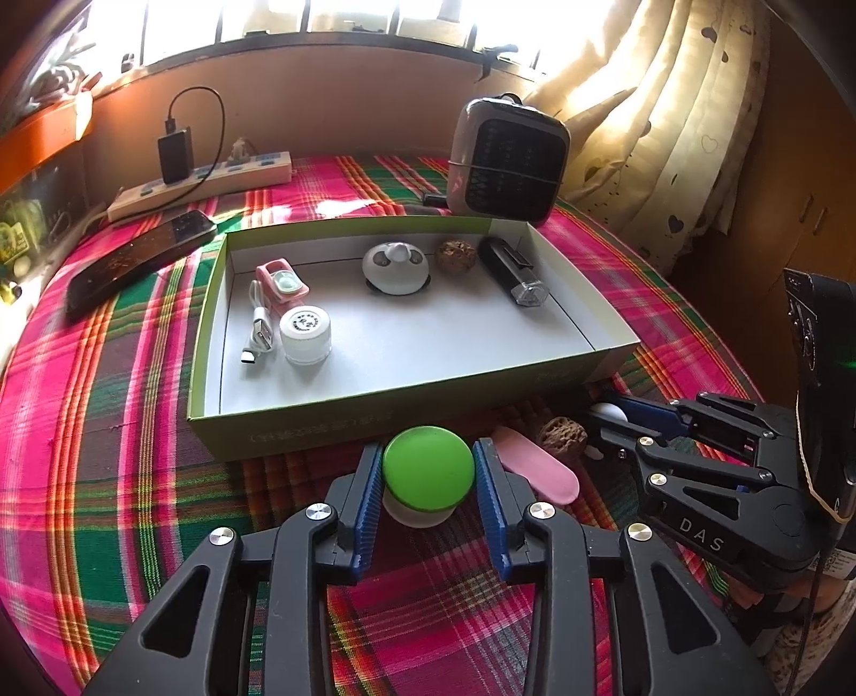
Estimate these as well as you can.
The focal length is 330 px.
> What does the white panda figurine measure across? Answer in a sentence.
The white panda figurine is approximately 0.043 metres in width.
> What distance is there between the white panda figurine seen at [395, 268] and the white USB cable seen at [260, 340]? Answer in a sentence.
The distance separating the white panda figurine seen at [395, 268] and the white USB cable seen at [260, 340] is roughly 0.099 metres.
